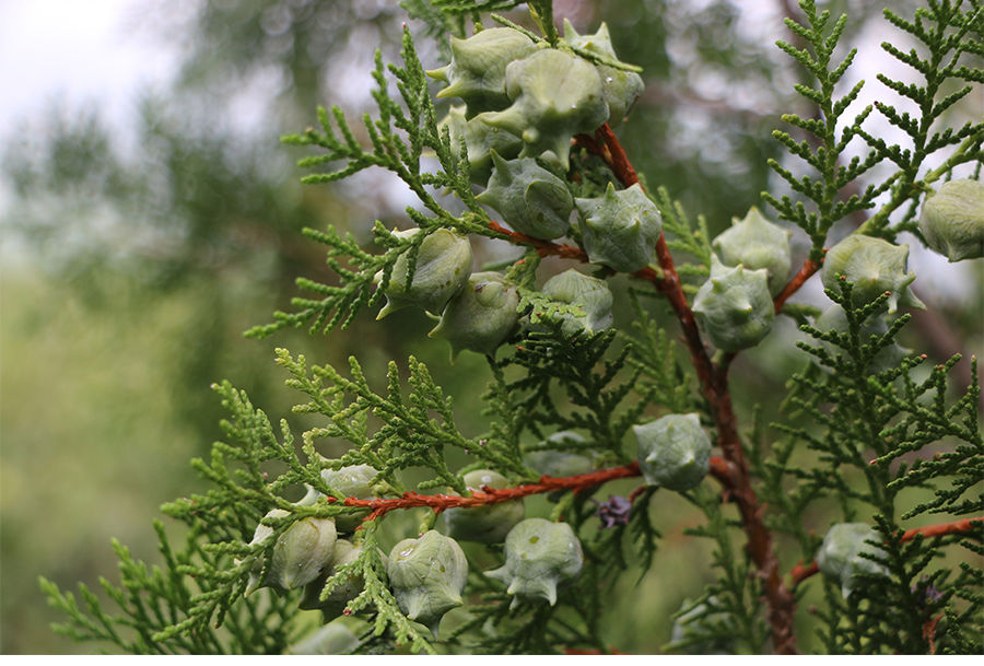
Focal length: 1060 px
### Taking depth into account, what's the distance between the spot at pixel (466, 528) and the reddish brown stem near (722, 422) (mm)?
Roughly 60 mm in a straight line.

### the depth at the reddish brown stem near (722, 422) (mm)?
The depth is 217 mm.

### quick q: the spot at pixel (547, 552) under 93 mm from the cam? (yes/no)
No.

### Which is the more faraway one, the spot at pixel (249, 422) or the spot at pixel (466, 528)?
The spot at pixel (466, 528) is deeper.

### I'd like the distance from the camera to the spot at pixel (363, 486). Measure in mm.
Depth: 183 mm.

